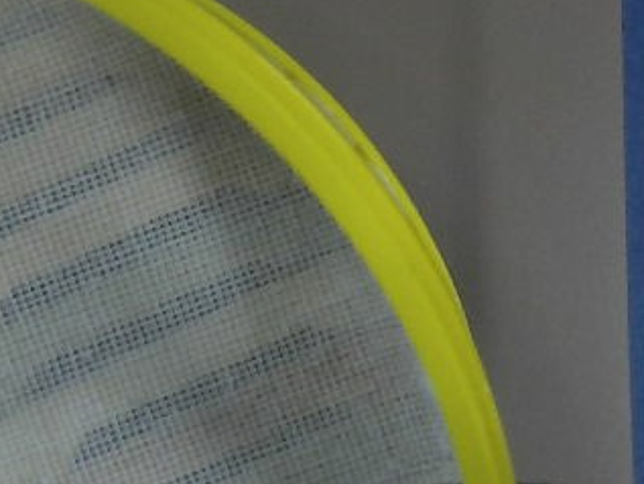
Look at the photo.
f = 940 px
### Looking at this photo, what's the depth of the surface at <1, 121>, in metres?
~0.189 m

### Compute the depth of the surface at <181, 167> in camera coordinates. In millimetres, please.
~184 mm

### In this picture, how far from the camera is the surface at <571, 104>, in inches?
~8.4 in

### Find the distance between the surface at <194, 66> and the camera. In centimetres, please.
~13.0 cm

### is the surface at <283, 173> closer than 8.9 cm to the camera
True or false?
False

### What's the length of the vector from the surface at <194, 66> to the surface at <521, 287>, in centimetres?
~11.5 cm

